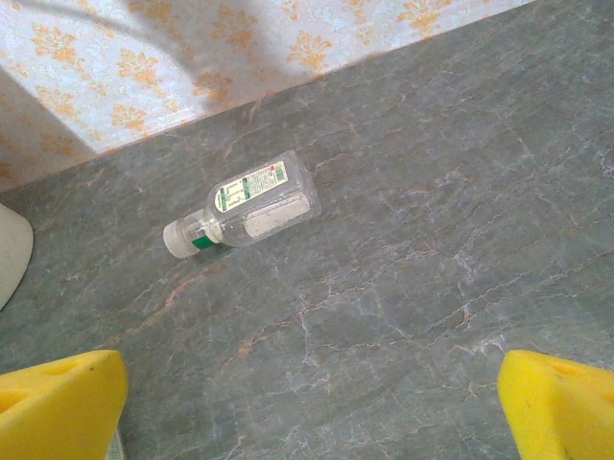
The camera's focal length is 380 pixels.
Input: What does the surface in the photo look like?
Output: A dark grey, marble-patterned surface with pale veins
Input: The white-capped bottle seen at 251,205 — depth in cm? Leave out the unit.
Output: 35.2
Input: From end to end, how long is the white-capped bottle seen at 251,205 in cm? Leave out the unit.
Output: 16.3
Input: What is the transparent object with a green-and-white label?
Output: It is a clear bottle with a white cap.
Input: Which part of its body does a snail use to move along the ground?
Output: Its muscular foot
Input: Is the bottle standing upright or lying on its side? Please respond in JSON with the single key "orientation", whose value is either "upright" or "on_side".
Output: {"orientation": "on_side"}
